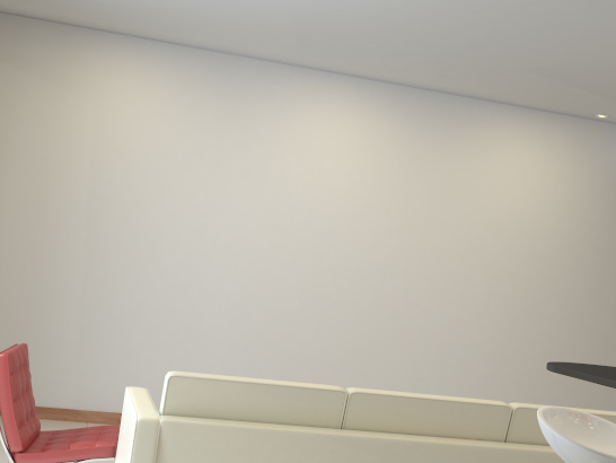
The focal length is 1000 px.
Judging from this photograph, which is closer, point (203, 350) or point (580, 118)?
point (203, 350)

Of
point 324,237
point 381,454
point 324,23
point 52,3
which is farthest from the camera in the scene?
point 324,237

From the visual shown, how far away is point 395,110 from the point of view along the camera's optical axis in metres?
8.87

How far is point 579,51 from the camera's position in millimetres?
6933

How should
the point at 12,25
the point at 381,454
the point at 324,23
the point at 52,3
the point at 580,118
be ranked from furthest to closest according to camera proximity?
the point at 580,118
the point at 12,25
the point at 52,3
the point at 324,23
the point at 381,454

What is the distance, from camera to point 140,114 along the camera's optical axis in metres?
8.39

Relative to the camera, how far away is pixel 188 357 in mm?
8440

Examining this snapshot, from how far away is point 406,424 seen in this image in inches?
175

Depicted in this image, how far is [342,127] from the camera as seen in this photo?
876cm

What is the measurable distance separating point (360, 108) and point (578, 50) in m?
2.38

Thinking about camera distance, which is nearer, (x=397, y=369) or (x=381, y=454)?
(x=381, y=454)

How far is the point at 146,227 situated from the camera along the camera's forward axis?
27.5 ft

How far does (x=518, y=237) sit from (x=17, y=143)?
14.5 ft

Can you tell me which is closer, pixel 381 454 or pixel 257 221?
pixel 381 454

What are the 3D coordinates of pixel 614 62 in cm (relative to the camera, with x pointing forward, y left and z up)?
(711, -222, 123)

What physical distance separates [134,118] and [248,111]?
0.95 metres

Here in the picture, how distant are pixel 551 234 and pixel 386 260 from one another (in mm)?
1621

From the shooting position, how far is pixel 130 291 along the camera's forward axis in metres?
8.34

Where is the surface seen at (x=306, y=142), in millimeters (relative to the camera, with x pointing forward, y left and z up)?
(8685, 12, 771)

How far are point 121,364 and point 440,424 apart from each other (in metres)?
4.40

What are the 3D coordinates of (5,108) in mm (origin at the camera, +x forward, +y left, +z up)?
(8154, 2419, 983)

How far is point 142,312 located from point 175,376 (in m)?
4.25

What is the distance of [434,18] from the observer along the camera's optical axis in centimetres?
661
